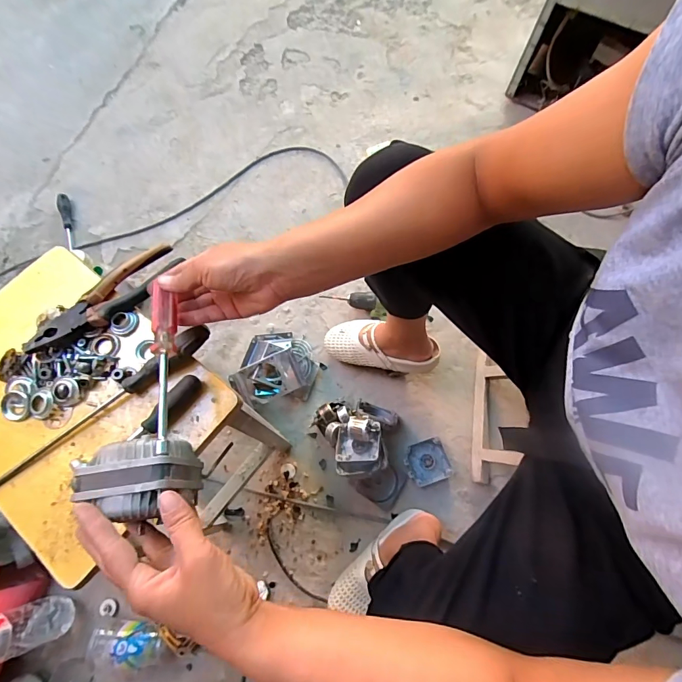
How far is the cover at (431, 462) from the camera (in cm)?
81.3
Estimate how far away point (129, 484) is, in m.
0.309
